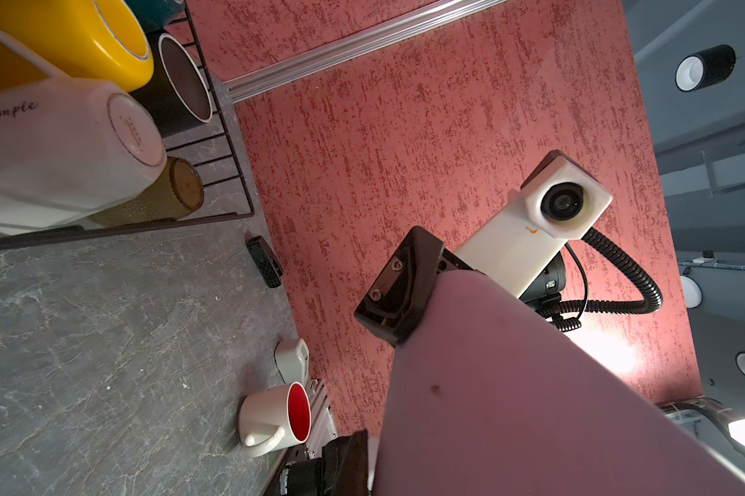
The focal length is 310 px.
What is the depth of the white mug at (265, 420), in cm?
45.5
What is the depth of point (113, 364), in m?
0.299
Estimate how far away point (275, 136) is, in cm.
79.1
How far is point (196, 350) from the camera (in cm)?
41.2
